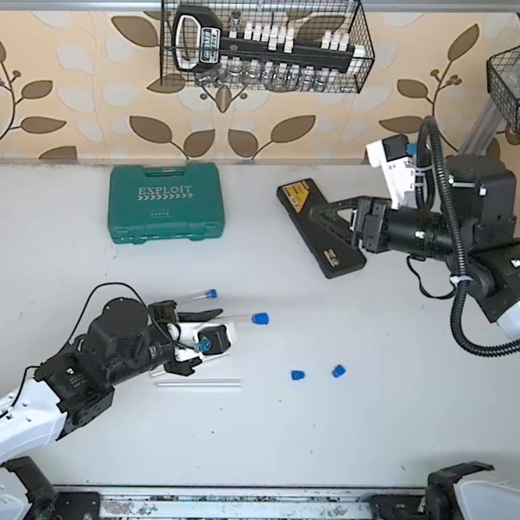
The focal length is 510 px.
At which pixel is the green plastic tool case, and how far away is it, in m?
(149, 201), 1.089 m
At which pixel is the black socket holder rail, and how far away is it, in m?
(198, 43), 0.863 m
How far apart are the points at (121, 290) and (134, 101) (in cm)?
60.0
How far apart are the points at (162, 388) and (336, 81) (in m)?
0.623
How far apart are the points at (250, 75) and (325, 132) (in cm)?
36.8
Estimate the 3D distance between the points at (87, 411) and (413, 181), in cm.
47.6
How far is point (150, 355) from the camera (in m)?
0.659
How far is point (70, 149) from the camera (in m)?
1.249
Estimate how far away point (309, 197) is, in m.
1.124
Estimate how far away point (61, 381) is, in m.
0.595
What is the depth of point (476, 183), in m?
0.524
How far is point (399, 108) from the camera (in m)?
1.133
